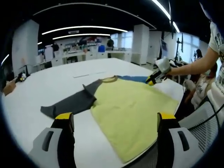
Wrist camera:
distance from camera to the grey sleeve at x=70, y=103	265 mm
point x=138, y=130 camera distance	194 mm
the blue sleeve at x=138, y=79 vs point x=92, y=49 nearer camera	the blue sleeve at x=138, y=79
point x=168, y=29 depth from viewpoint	2539 mm
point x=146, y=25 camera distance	3139 mm
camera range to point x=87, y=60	1013 mm
